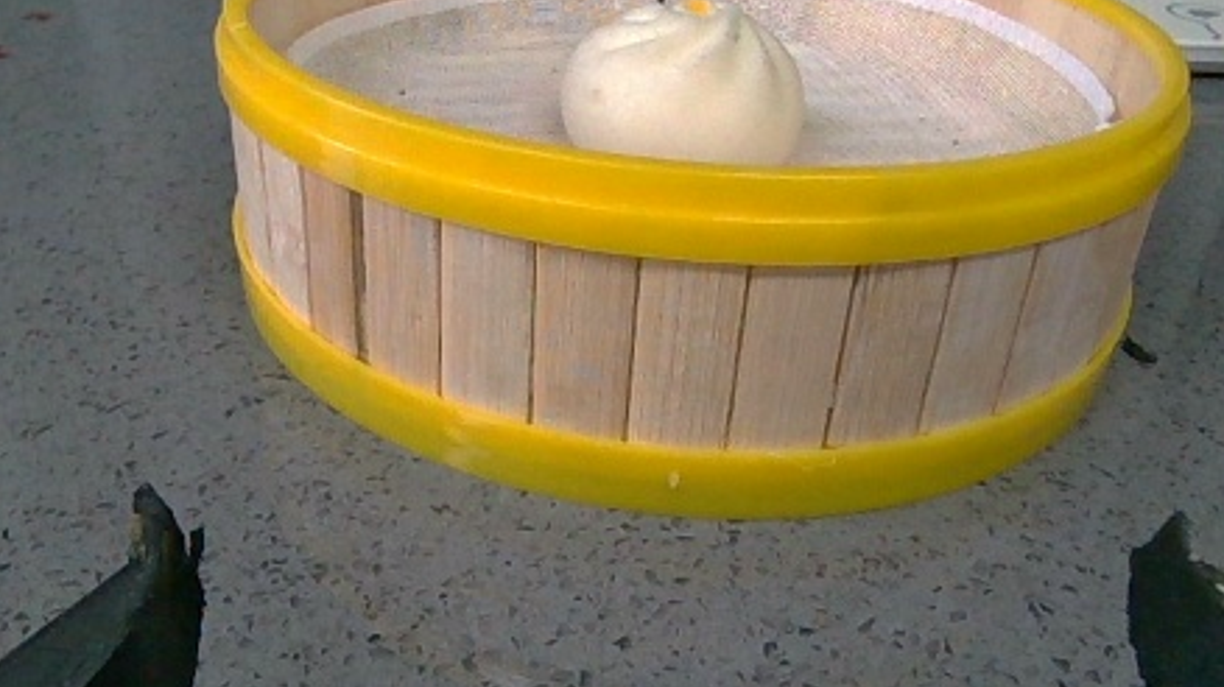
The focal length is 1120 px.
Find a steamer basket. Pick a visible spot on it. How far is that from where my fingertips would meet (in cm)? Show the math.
Where the fingertips would meet: pixel (652, 580), depth ~ 10.2 cm
Steamer basket: pixel (591, 328), depth ~ 18.5 cm
Ahead = object depth - fingertip depth = 18.5 - 10.2 = 8.3 cm
Right of the fingertips ~ -0.3 cm
Down from the fingertips ~ -2.4 cm
Straight-line distance = sqrt(ahead**2 + right**2 + down**2) = sqrt(8.3**2 + (-0.3)**2 + (-2.4)**2) = 8.6 cm
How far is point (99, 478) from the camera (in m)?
0.204
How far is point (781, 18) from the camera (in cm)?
35.4
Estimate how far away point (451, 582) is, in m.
0.186
